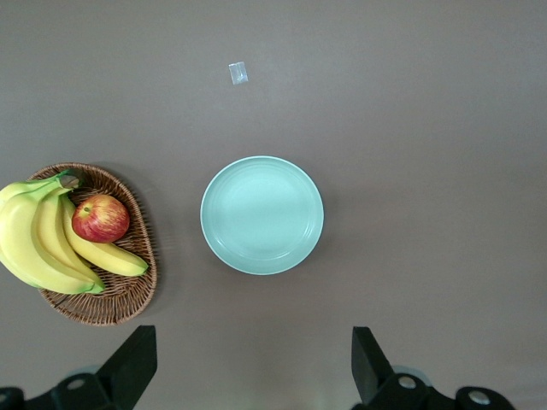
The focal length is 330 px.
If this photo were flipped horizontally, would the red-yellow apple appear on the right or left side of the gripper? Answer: right
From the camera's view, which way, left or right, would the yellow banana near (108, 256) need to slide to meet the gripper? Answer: right
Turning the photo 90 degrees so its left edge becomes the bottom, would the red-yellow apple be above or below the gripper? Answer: below
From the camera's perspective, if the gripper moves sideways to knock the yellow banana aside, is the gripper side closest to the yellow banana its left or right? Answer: left
